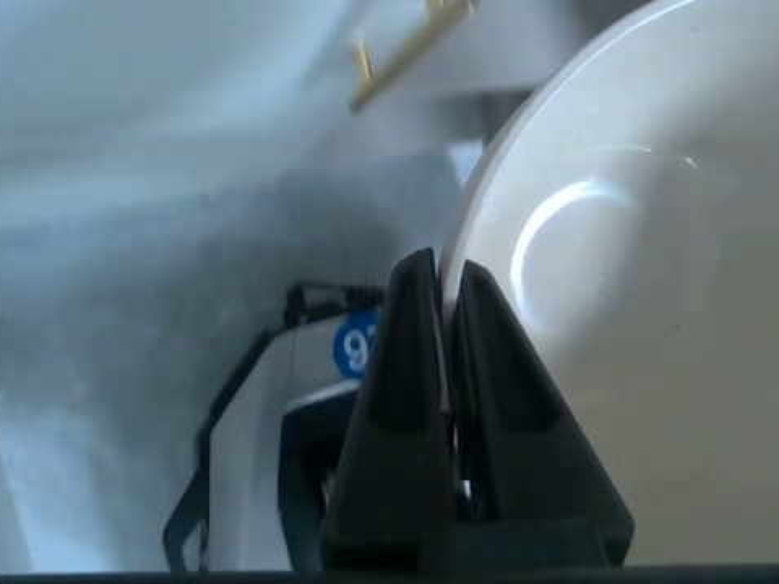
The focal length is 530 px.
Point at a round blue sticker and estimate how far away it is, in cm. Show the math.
Location: (356, 334)
Edges: (342, 375), (363, 312)
Size in the image = √((363 − 342)² + (375 − 312)²) = 66 px
Actual size ≈ 8.3 cm
Distance = focal length × actual size ÷ size in the image = 530 × 8.3 ÷ 66 = 66.7 cm
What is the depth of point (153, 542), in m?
0.817
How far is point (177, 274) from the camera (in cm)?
79.7
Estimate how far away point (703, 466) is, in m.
0.153
